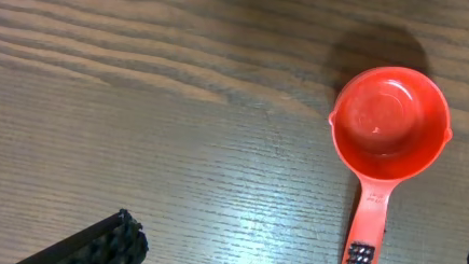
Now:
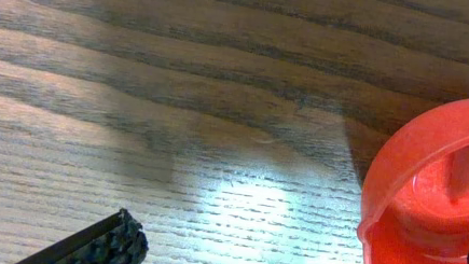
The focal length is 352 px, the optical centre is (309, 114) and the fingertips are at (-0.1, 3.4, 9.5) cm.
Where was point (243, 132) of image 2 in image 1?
[275, 93]
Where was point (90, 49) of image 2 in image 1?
[206, 52]
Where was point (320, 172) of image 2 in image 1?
[314, 115]
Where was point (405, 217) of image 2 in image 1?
[353, 132]
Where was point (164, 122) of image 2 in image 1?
[237, 88]
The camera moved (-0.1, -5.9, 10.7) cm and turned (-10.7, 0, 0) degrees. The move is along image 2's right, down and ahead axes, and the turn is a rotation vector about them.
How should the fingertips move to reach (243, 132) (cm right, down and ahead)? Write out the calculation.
Match in image 1: (275, 93)
Lens distortion: small
Without the rotation = (275, 93) rotated by (10.7, 0, 0) degrees = (274, 25)
Shift in y = 25 - 132 = -107 px
Pixels from centre = 25 - 114 = -89 px
Depth = (focal length * move down - pixels from centre * move ahead) / shift = (352 * (-5.9) - (-89) * 10.7) / (-107) = (-2076.8 - (-952.3)) / (-107) = -1124.5 / (-107) = 10.5 cm
Right of the camera = (x - centre x) * depth / focal length = (243 - 309) * 10.5 / 352 = -2.0 cm
Down from the camera = (y - centre y) * depth / focal length = (132 - 114) * 10.5 / 352 = 0.5 cm
From the fingertips = (right, down, depth) - fingertips = (-2.0, 0.5, 10.5) - (-0.1, 3.4, 9.5) = (-1.9, -2.9, 1.0) cm
Between the fingers? no
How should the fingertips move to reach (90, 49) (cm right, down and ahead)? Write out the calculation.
Match in image 1: (206, 52)
Lens distortion: small
Without the rotation = (206, 52) rotated by (10.7, 0, 0) degrees = (201, -19)
Shift in x = 201 - 90 = 111 px
Pixels from centre = 201 - 309 = -108 px
Depth = (focal length * move right - pixels from centre * move ahead) / shift = (352 * (-0.1) - (-108) * 10.7) / 111 = (-35.2 - (-1155.6)) / 111 = 1120.4 / 111 = 10.1 cm
Right of the camera = (x - centre x) * depth / focal length = (90 - 309) * 10.1 / 352 = -6.3 cm
Down from the camera = (y - centre y) * depth / focal length = (49 - 114) * 10.1 / 352 = -1.9 cm
From the fingertips = (right, down, depth) - fingertips = (-6.3, -1.9, 10.1) - (-0.1, 3.4, 9.5) = (-6.2, -5.3, 0.6) cm
Between the fingers? no
